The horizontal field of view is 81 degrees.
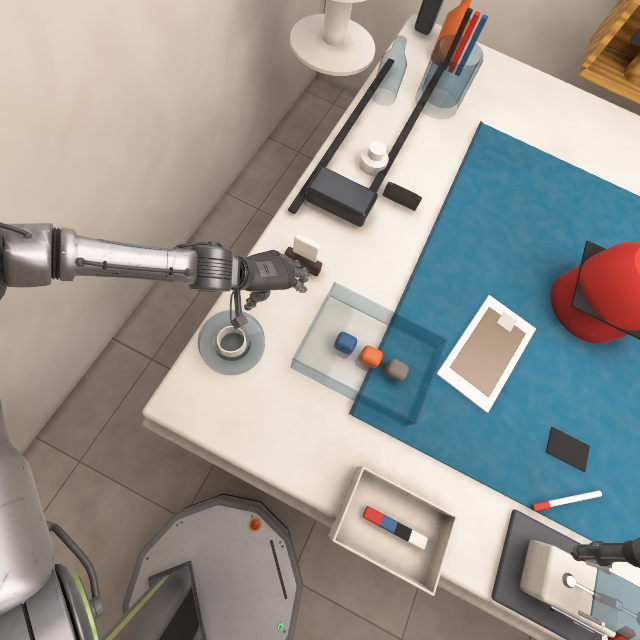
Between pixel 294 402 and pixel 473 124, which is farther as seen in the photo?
pixel 473 124

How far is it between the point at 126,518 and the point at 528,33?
9.588 feet

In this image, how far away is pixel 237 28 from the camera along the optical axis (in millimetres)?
1536

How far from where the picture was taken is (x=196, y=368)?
3.351 ft

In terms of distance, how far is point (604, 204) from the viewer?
142.9cm

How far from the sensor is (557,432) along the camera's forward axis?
1072 millimetres

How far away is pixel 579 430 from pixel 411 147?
1113 mm

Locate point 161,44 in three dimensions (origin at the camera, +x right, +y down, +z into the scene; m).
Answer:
(-0.516, -0.897, 1.211)

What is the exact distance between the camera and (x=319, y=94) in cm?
251.2

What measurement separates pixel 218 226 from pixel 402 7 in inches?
61.08

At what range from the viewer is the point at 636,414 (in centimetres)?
113.1

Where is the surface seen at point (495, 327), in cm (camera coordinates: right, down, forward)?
(54.9, 2.3, 116.5)

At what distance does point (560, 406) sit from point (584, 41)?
1837 mm

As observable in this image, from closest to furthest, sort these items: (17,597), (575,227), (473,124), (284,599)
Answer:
1. (17,597)
2. (284,599)
3. (575,227)
4. (473,124)

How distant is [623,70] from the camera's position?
1.651m

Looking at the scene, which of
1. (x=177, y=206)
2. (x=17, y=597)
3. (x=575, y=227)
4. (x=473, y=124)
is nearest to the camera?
(x=17, y=597)

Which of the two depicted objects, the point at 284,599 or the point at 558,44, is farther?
the point at 558,44

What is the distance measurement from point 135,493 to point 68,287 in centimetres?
87.5

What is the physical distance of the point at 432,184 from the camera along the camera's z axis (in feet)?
4.480

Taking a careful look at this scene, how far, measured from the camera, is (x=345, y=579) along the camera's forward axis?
5.029 ft

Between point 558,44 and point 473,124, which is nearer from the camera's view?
point 473,124

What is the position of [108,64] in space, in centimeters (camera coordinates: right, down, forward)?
(-60.7, -73.4, 106.9)

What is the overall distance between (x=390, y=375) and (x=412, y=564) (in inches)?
18.26
